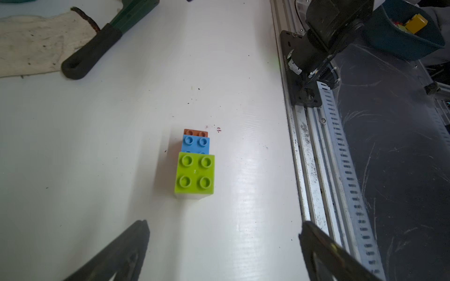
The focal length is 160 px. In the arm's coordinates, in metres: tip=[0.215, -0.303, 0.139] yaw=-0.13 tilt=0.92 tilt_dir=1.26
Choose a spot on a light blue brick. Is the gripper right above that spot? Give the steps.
Light blue brick: pixel (196, 144)
Spot straight below the gripper: (202, 222)
Gap right in the image ≈ -0.017 m
Gap up in the image ≈ 0.079 m
Image right, in the arm's axes = (cos(yaw), sin(yaw)) = (cos(-0.13), sin(-0.13)) = (0.992, -0.130)
Image up, in the arm's axes = (-sin(yaw), cos(yaw)) = (0.130, 0.992)
Move = gap right * image right + gap up * image up = -0.017 * (0.992, -0.130) + 0.079 * (0.130, 0.992) = (-0.007, 0.081) m
New position = tip + move = (0.215, -0.303) + (-0.007, 0.081) = (0.208, -0.222) m
Distance to move = sqrt((-0.007)^2 + 0.081^2) = 0.081 m
Lined up (within 0.02 m)? 0.081 >= 0.02, so no
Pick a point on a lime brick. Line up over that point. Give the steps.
Lime brick: pixel (194, 184)
Spot straight below the gripper: (202, 222)
Gap right in the image ≈ -0.017 m
Gap up in the image ≈ 0.030 m
Image right, in the arm's axes = (cos(yaw), sin(yaw)) = (cos(-0.13), sin(-0.13)) = (0.992, -0.130)
Image up, in the arm's axes = (-sin(yaw), cos(yaw)) = (0.130, 0.992)
Move = gap right * image right + gap up * image up = -0.017 * (0.992, -0.130) + 0.030 * (0.130, 0.992) = (-0.013, 0.032) m
New position = tip + move = (0.215, -0.303) + (-0.013, 0.032) = (0.202, -0.271) m
Distance to move = sqrt((-0.013)^2 + 0.032^2) = 0.035 m
Lined up before the move (within 0.02 m)? 0.035 >= 0.02, so no
